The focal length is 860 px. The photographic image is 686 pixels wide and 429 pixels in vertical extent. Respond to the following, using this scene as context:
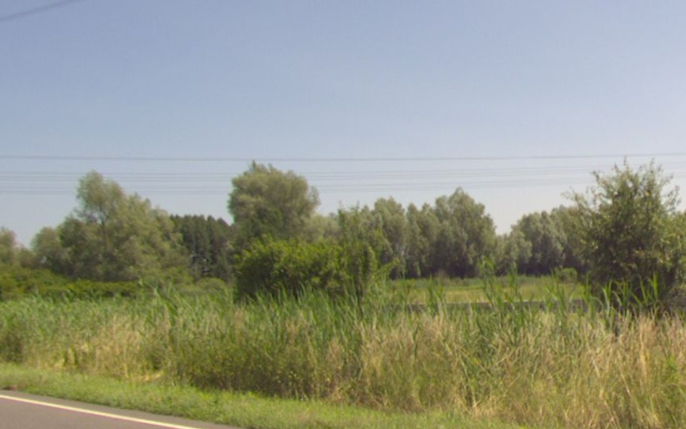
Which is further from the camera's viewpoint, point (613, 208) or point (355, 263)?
point (355, 263)

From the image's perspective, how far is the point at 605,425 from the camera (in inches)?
344

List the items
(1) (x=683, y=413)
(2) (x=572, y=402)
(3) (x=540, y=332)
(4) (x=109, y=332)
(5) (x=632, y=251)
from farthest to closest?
(4) (x=109, y=332) > (5) (x=632, y=251) > (3) (x=540, y=332) > (2) (x=572, y=402) > (1) (x=683, y=413)

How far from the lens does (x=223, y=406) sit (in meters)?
11.8

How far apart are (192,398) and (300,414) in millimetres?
2670

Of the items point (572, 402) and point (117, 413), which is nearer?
point (572, 402)

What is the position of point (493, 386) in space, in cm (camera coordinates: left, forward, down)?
(-186, 1049, 207)

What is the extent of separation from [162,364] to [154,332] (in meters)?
2.06

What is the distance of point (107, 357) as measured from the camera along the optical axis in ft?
62.3

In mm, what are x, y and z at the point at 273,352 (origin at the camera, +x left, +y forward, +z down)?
(1030, 13648, 2077)

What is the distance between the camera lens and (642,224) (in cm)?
1832

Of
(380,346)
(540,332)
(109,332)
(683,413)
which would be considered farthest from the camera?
(109,332)

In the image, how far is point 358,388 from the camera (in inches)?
477

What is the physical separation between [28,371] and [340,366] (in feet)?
33.8

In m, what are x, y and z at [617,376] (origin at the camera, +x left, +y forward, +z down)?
(-2.95, 8.88, 1.69)

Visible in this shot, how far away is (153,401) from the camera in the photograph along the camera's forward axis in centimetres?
1285

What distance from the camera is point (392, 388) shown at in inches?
460

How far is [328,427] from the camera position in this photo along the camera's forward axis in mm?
9659

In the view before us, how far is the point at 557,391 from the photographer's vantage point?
32.8ft

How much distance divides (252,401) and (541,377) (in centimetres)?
439

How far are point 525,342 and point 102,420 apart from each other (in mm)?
5638

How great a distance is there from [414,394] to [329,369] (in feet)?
7.20

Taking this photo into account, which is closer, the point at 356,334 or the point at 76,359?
the point at 356,334
